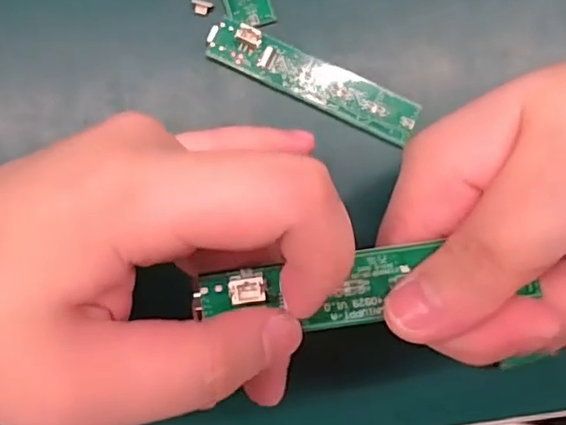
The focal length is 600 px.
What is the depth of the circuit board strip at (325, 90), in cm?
22.8
